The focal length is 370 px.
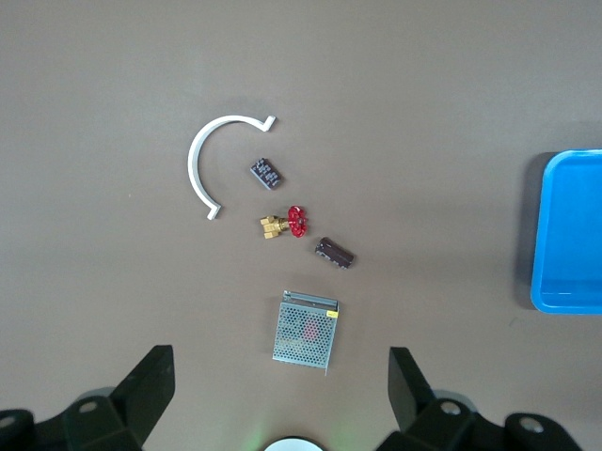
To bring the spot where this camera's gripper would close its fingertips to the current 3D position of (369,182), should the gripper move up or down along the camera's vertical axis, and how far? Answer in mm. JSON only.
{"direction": "up", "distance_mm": 140}

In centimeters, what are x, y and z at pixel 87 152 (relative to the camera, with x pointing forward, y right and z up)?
(63.1, -37.8, 13.4)

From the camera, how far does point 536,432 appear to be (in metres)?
0.093

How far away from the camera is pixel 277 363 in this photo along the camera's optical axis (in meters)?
0.682

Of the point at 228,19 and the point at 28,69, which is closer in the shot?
the point at 228,19

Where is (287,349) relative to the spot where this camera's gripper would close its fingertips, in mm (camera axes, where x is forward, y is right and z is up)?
(478, -19, -150)

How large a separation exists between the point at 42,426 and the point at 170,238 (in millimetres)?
568

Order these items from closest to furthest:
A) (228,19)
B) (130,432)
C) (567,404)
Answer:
1. (130,432)
2. (228,19)
3. (567,404)

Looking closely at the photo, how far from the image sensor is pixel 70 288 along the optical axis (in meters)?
0.683

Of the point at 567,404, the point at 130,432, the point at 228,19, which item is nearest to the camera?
the point at 130,432

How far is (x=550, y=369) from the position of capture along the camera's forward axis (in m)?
0.646

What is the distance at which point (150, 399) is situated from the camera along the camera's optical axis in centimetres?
13.1

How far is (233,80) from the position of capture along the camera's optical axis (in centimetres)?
58.9

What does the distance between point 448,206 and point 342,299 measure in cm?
24.0

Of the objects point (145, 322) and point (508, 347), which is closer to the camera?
point (508, 347)

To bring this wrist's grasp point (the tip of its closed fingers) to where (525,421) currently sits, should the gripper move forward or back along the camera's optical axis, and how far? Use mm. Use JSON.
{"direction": "back", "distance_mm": 68}

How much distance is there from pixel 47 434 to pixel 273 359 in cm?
60.5

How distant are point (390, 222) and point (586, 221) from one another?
12.37 inches

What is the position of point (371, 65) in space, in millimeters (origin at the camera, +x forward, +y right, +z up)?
(570, 105, 258)

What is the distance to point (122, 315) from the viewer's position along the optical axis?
68.6cm

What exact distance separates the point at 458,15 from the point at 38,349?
3.148 feet

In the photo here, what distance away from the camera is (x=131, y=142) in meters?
0.621

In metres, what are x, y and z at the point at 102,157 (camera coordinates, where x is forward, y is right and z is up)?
(0.630, -0.352, 0.126)

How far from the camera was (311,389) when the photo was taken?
2.254ft

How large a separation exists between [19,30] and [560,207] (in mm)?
932

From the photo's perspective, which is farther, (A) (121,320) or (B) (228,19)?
(A) (121,320)

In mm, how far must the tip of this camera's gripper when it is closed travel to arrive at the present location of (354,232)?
473
